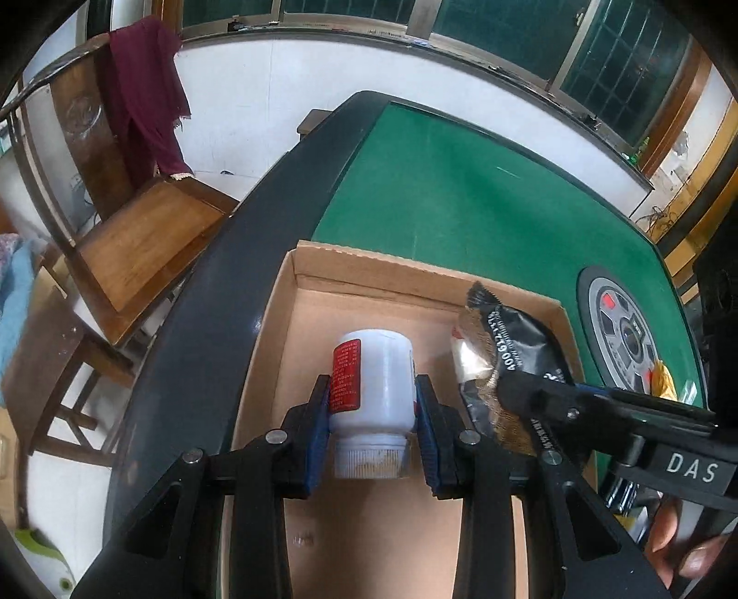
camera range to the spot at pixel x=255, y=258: 0.17 meters
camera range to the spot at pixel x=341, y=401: 0.09 meters
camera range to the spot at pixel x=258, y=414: 0.12 meters
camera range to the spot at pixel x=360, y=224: 0.22 meters
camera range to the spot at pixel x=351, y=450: 0.08 meters
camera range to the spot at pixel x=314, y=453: 0.08 meters
